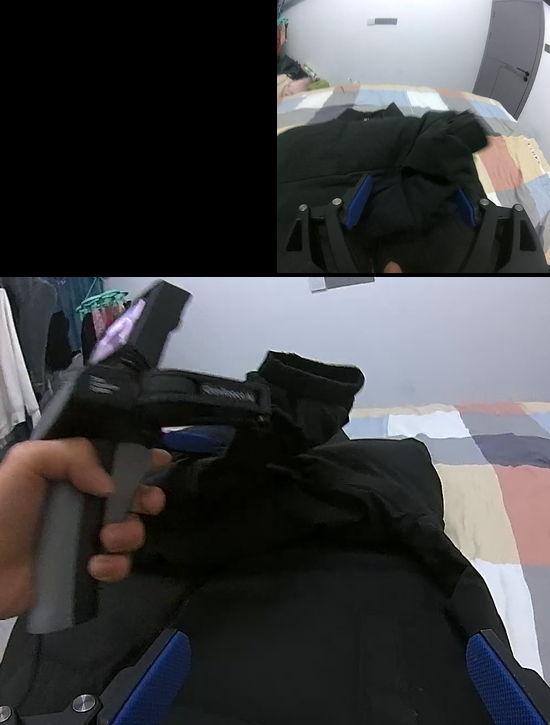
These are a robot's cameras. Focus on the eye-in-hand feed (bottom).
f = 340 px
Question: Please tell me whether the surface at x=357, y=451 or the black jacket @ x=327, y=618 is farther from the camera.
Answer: surface at x=357, y=451

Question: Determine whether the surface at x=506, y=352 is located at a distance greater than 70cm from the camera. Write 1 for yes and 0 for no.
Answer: 1

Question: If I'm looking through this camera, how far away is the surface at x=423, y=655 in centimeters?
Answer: 19.4

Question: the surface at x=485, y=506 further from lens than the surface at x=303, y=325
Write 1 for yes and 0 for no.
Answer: 0

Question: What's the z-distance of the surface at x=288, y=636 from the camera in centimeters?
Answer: 22.5

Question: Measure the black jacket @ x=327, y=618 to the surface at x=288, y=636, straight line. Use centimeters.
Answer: 3.4

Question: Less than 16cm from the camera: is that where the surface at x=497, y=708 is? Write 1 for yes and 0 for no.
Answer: 1

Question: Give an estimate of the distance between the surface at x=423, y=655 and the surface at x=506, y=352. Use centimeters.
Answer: 179.0

